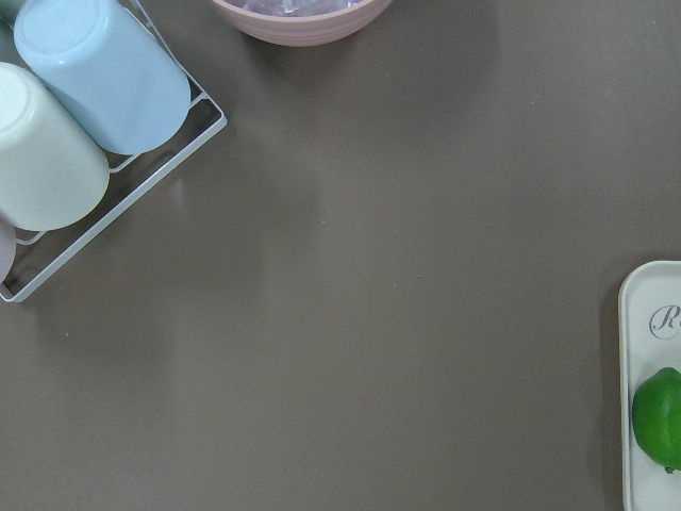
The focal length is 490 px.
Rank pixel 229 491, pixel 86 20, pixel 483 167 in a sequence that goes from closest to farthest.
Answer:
1. pixel 86 20
2. pixel 229 491
3. pixel 483 167

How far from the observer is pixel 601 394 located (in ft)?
1.298

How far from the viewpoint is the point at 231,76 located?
420mm

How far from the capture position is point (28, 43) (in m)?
0.259

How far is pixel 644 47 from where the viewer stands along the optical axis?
0.427 m

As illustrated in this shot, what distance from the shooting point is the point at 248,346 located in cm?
39.7

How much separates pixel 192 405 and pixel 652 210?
0.409m

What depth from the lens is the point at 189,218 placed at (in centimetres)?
40.7

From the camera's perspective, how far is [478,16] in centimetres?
42.9

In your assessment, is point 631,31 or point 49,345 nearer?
point 49,345

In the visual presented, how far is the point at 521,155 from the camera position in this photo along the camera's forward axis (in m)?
0.416

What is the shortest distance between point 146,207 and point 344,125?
17.8 cm

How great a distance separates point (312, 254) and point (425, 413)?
0.155 m

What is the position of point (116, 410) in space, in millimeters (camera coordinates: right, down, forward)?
(-177, 120, 390)

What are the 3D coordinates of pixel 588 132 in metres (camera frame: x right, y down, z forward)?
(0.210, -0.107, 0.419)

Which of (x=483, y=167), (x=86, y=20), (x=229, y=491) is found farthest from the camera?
(x=483, y=167)

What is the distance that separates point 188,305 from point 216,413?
8.9 centimetres

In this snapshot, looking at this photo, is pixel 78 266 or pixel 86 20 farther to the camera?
pixel 78 266

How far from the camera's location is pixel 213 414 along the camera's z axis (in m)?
0.391

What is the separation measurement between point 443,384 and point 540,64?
284mm

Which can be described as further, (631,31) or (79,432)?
(631,31)

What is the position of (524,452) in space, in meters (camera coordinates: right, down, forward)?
(0.144, 0.154, 0.390)

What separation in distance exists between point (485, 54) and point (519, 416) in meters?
0.303
